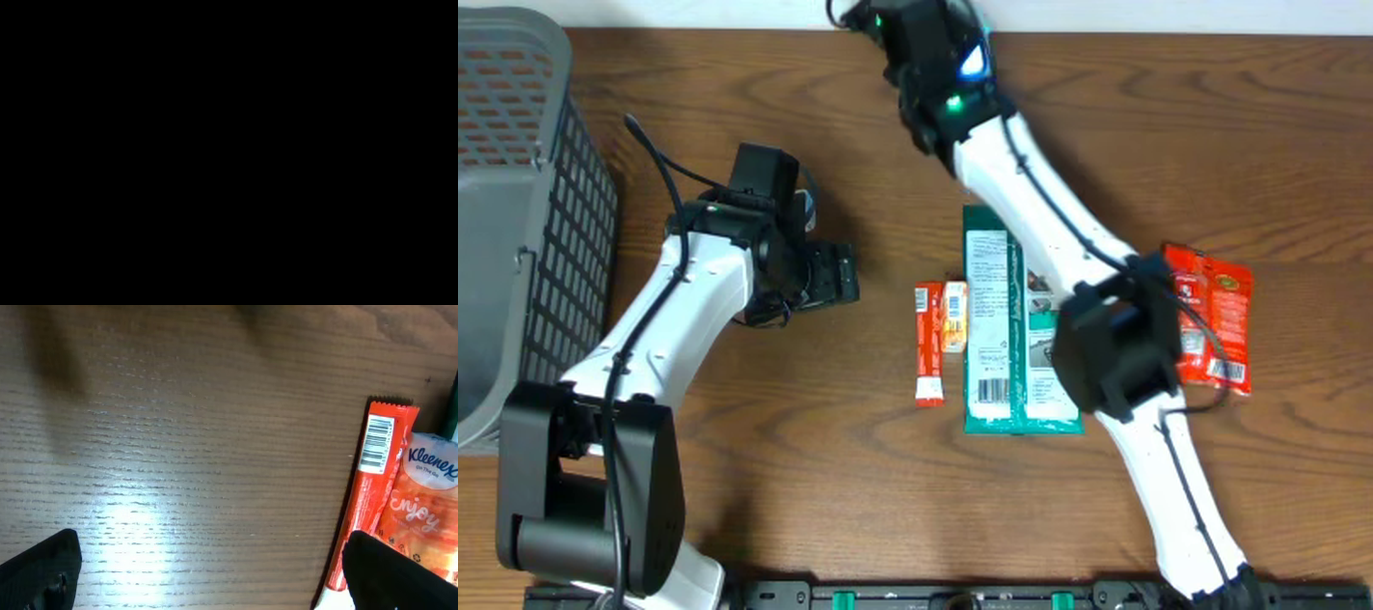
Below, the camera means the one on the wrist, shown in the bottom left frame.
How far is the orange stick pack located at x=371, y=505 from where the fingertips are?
Roughly 13.7 centimetres.
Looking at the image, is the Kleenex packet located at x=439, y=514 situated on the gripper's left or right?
Right.
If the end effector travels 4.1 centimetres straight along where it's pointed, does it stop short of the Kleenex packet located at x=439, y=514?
Yes.
